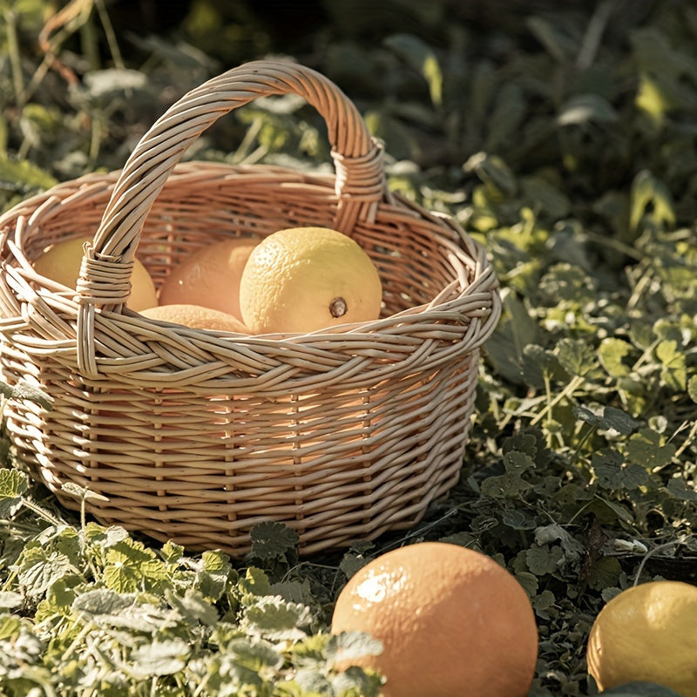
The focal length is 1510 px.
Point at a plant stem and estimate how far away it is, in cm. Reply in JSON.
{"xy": [558, 398], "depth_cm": 89.0}
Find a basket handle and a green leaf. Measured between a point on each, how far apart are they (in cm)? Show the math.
Basket handle: at (186, 131), depth ≈ 75.4 cm
Green leaf: at (419, 61), depth ≈ 128.5 cm
Offset in the image plane ≈ 19.6 cm
Depth offset = 128.5 - 75.4 = 53.1 cm
Distance = √(offset in the image plane² + depth offset²) = √(19.6² + 53.1²) = 56.6 cm
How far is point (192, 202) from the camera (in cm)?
96.5
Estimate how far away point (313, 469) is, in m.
0.773
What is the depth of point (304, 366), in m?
0.742
